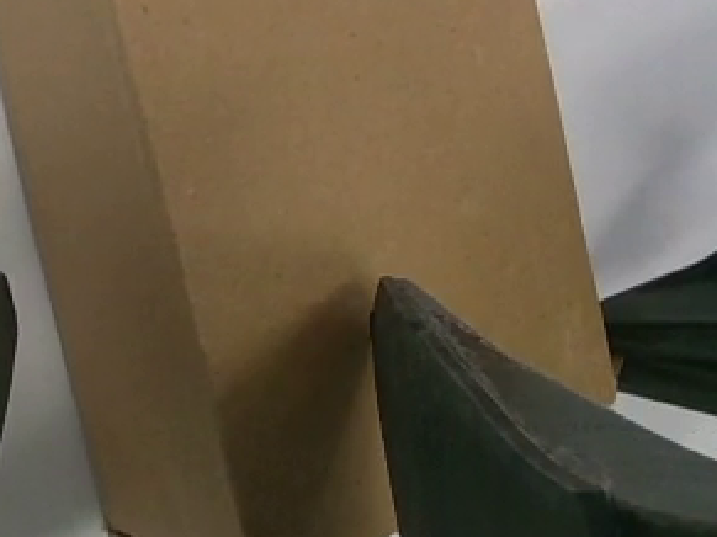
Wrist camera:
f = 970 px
Report the depth value at pixel column 252, row 114. Answer in a sentence. -> From the look of it, pixel column 252, row 114 is 14.6 cm from the camera.
depth of pixel column 70, row 104
Answer in a sentence. -> From the viewpoint of this photo, pixel column 70, row 104 is 14.8 cm away.
Tell me the distance from the camera to pixel column 528, row 493. Answer in a sentence. -> Pixel column 528, row 493 appears at a camera distance of 7.6 cm.
Straight-line distance, pixel column 545, row 402 to pixel column 696, row 506? Answer in a sentence. -> The vector from pixel column 545, row 402 to pixel column 696, row 506 has a length of 3.0 cm.
Depth estimate for pixel column 117, row 28, please. Answer in a sentence. -> Seen from the camera, pixel column 117, row 28 lies at a depth of 13.1 cm.
Can you tell how far pixel column 696, row 506 is from the camera? Answer in a sentence. -> From the viewpoint of this photo, pixel column 696, row 506 is 6.8 cm away.
